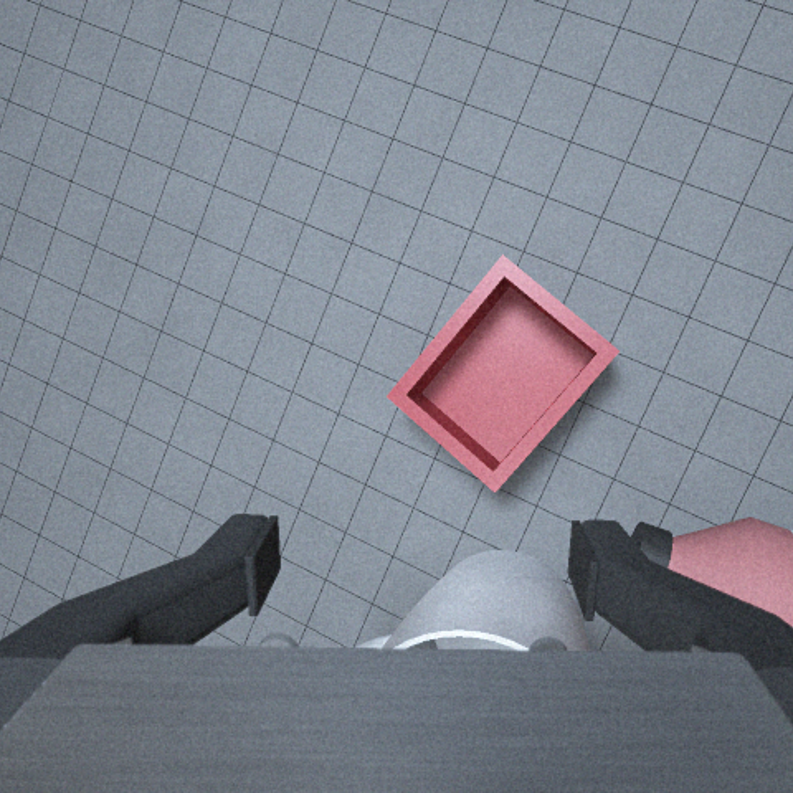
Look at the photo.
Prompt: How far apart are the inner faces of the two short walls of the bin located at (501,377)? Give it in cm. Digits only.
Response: 7

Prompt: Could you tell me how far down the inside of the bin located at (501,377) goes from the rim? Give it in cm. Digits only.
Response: 3

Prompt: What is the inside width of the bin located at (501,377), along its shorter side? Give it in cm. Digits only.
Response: 5

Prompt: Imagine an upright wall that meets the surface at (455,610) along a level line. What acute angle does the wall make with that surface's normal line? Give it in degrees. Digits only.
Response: 89

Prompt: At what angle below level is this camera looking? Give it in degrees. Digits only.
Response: 74

